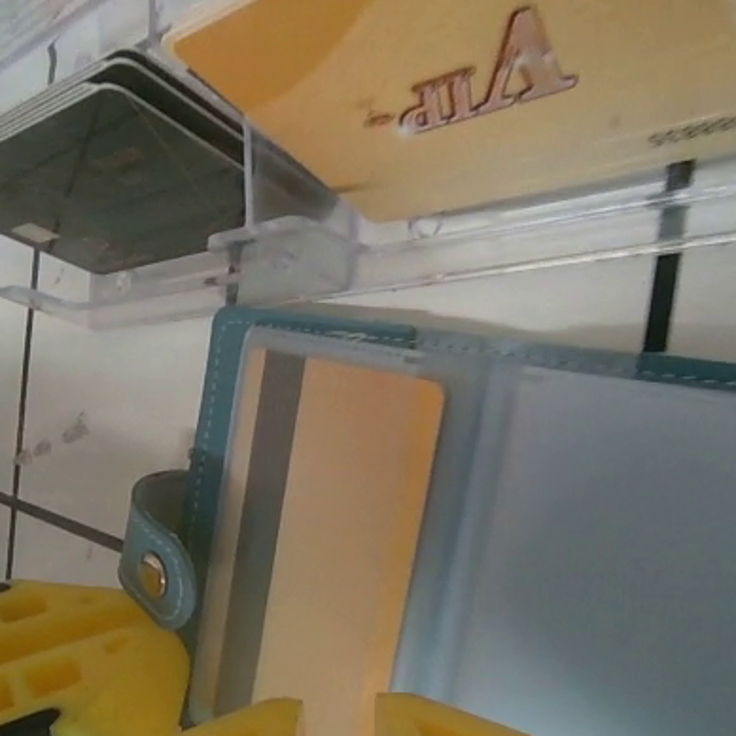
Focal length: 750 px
If the card holder at (672, 562) were knocked straight sideways toward the farther of the photo's left and right edges, which edge would it head for, right or left?
[A] left
[B] right
=> [A] left
Which side should I shove the card holder at (672, 562) from, left or right, so it slides out of the frame across the more distant side edge?
[A] right
[B] left
=> [A] right
